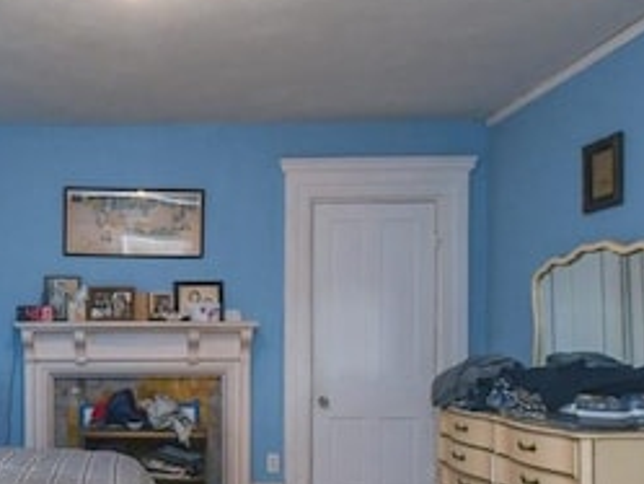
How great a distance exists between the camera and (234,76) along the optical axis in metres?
3.89

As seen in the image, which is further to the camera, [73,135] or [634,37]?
[73,135]

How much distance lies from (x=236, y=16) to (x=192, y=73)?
68 cm

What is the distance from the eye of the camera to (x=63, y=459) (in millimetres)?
2996

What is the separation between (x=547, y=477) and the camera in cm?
307

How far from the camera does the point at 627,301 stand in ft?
11.8

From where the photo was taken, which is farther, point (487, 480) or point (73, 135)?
point (73, 135)

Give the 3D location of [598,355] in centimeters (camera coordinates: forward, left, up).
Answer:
(367, -116, -51)

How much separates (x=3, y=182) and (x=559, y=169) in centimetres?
299

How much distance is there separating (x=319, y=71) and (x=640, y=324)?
5.84 ft

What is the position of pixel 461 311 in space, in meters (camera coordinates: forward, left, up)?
(4.86, -0.78, -0.43)

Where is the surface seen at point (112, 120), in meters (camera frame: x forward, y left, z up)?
(4.48, 1.22, 0.70)

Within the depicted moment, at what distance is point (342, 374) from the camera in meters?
4.74

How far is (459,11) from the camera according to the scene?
11.0ft

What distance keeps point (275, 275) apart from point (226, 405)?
823 mm

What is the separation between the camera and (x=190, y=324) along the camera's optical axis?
438cm

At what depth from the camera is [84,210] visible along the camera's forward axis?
14.8 feet

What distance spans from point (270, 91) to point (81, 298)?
1.56 meters

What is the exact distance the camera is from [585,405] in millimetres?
3139

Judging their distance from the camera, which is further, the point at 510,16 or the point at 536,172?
the point at 536,172

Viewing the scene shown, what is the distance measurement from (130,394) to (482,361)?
1.91m
